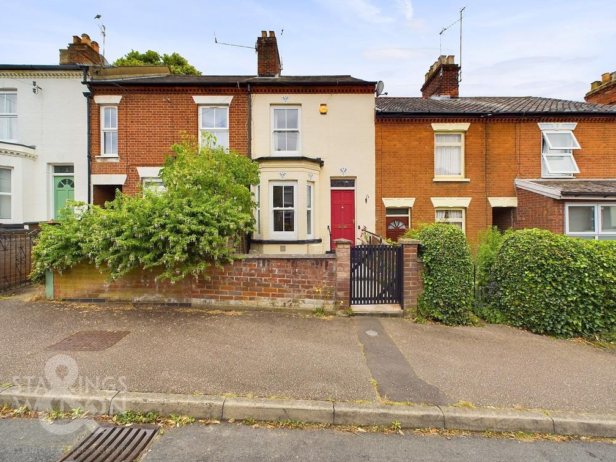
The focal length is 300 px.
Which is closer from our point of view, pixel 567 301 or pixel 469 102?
pixel 567 301

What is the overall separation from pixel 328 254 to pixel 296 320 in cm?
146

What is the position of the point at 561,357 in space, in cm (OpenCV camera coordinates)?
(393, 195, 467)

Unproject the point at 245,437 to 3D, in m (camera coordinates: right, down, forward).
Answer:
(-0.61, 2.04, 2.98)

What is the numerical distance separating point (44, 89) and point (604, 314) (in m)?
17.8

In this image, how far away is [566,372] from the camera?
13.8 feet

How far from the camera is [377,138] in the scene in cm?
1173

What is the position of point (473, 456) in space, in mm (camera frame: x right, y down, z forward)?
(1540, 2097, 2800)

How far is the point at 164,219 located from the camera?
19.4 ft

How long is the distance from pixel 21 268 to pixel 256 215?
650cm

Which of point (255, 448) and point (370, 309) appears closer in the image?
point (255, 448)

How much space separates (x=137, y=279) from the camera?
651cm

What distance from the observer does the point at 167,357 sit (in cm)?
431

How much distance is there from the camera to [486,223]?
465 inches

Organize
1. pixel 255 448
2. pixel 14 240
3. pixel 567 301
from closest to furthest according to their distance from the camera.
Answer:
pixel 255 448 < pixel 567 301 < pixel 14 240

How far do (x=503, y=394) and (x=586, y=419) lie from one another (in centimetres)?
75

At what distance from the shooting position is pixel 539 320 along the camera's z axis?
18.3 feet

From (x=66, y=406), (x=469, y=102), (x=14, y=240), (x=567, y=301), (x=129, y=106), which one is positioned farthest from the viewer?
(x=469, y=102)

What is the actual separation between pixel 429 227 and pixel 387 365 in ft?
10.8

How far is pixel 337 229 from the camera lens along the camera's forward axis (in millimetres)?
11502

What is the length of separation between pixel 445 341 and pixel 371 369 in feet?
5.88

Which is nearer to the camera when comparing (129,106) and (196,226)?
(196,226)

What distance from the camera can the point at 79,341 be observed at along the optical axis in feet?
15.7
